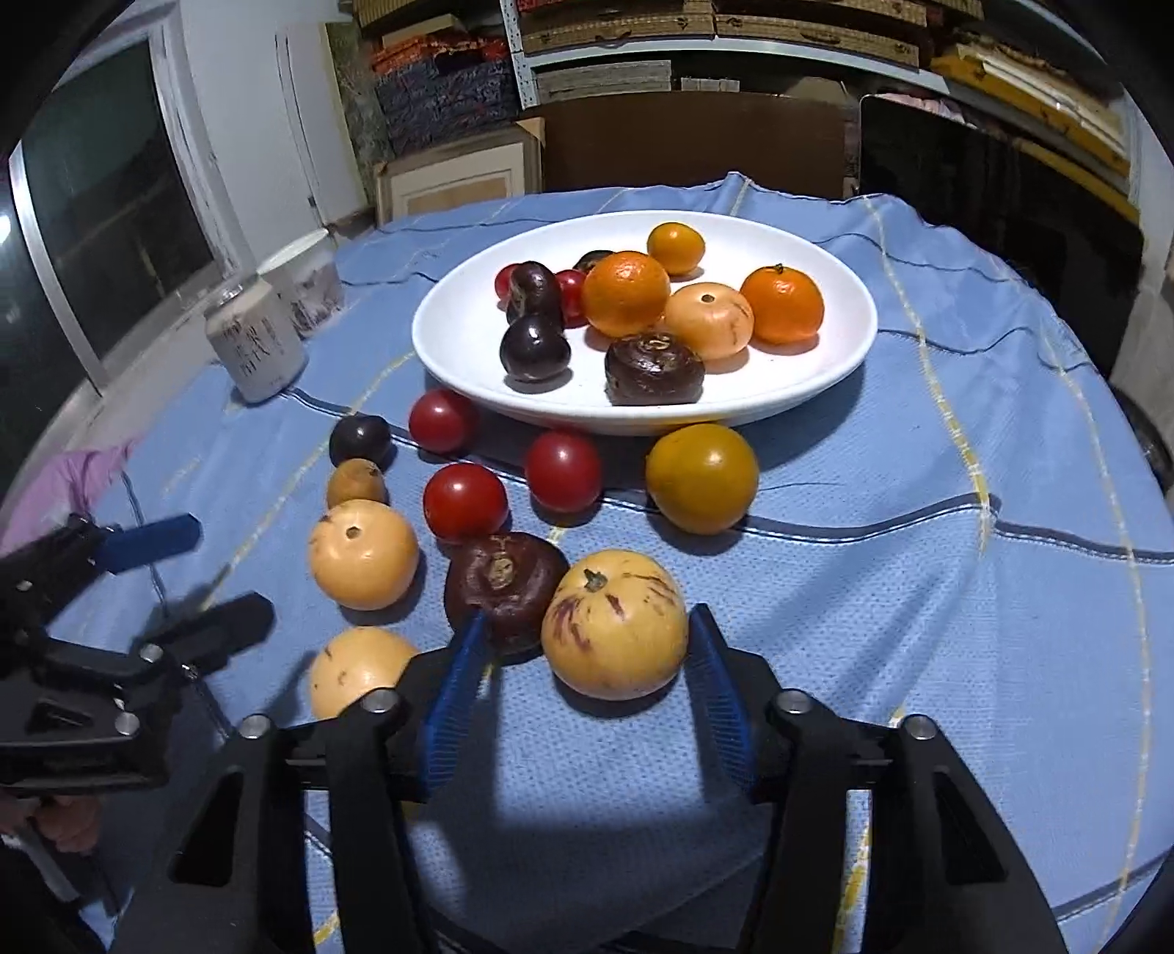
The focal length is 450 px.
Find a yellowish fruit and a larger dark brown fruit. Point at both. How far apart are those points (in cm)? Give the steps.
Yellowish fruit: pixel (617, 624), depth: about 10.2 cm
Larger dark brown fruit: pixel (650, 365), depth: about 17.4 cm
Difference across the image: about 8.4 cm
Depth difference = 17.4 - 10.2 = 7.2 cm
Total distance = sqrt(difference across the image^2 + depth difference^2) = sqrt(8.4^2 + 7.2^2) = 11.1 cm
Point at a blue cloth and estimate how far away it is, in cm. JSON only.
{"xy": [955, 544], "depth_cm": 10.8}
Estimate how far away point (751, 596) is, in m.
0.139
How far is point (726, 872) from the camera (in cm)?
8.6
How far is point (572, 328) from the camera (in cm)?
24.0
